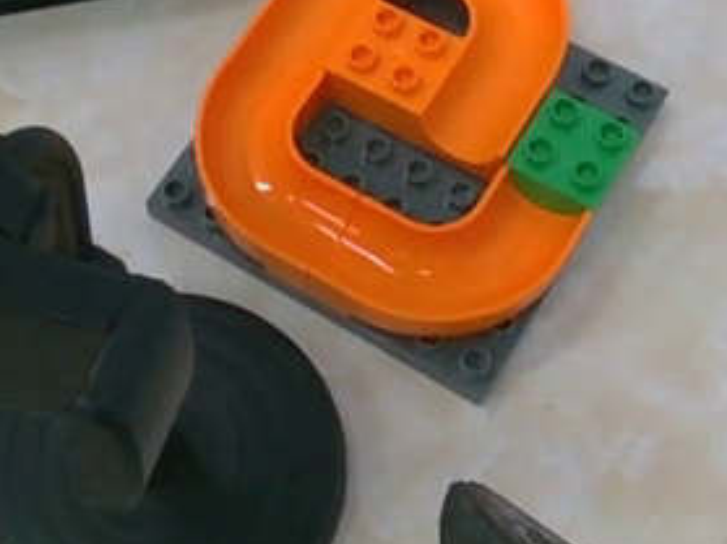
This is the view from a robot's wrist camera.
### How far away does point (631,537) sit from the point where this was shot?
347 mm

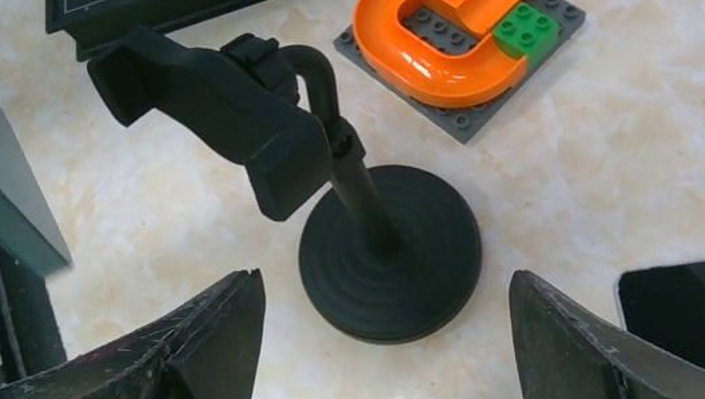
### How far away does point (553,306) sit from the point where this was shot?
111 mm

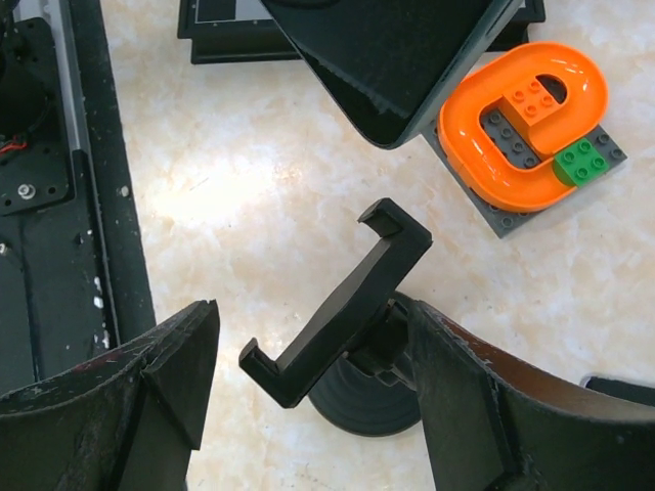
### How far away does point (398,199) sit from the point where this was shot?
380 mm

